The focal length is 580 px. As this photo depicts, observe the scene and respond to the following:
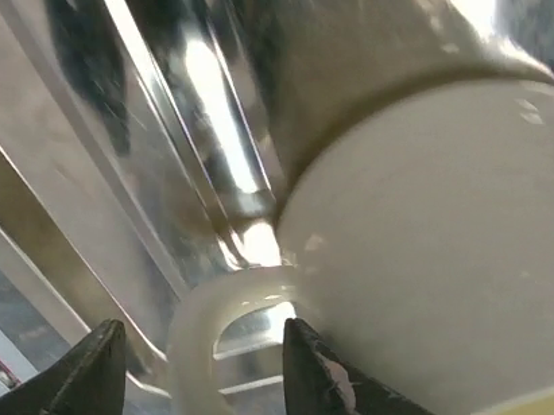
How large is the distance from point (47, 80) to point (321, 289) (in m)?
0.086

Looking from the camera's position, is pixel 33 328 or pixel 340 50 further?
pixel 33 328

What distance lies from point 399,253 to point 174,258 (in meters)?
0.084

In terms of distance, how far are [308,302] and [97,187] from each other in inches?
2.71

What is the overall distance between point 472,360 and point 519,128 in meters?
0.061

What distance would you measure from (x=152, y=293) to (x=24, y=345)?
58 mm

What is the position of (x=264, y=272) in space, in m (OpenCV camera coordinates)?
(-0.004, 0.018, 0.158)

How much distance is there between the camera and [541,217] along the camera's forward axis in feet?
0.420

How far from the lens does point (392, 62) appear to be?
0.155 meters

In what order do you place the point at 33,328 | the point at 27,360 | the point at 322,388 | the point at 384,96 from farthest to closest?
the point at 27,360
the point at 33,328
the point at 384,96
the point at 322,388

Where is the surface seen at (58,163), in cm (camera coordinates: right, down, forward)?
(-6.1, -1.2, 15.8)

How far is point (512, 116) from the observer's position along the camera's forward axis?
0.149m

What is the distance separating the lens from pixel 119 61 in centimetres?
14.2

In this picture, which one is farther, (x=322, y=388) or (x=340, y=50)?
(x=340, y=50)

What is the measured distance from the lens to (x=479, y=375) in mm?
110

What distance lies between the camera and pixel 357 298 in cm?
13.6

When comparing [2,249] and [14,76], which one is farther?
[2,249]

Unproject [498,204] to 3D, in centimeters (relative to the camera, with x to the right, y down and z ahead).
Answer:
(4.7, 0.0, 13.2)

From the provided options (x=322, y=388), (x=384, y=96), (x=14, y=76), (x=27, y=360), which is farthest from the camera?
(x=27, y=360)

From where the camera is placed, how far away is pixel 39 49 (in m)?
0.136

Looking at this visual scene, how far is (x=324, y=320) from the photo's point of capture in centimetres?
14.3

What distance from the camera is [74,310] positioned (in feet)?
0.640

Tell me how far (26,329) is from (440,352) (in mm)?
152
